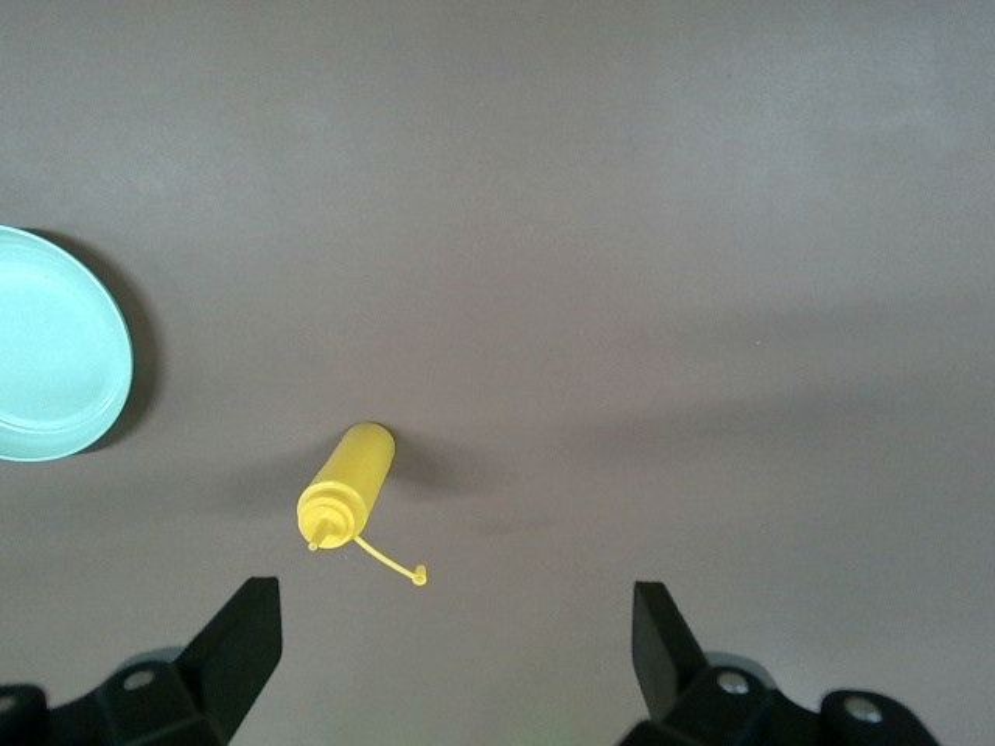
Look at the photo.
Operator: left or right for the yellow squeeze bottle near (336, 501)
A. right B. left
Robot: B. left
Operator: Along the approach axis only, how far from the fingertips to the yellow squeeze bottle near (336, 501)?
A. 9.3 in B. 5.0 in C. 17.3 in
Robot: A. 9.3 in
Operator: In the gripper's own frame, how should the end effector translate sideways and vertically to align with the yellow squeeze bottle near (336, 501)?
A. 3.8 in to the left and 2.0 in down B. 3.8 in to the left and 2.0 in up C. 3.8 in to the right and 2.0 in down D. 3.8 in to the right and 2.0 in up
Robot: A. 3.8 in to the left and 2.0 in down
